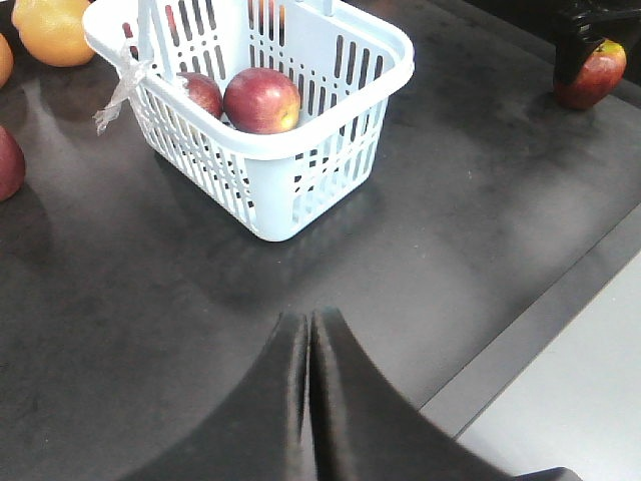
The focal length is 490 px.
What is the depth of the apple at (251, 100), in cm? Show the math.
Actual size ≈ 8.0 cm
Edges: (223, 100), (299, 100)
Size in pixels = 299 - 223 = 76 px
Depth = focal length * actual size / size in pixels = 490 * 8.0 / 76 = 51.6 cm
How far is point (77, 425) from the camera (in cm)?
35.8
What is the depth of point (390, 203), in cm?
50.2
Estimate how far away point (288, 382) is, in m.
0.083
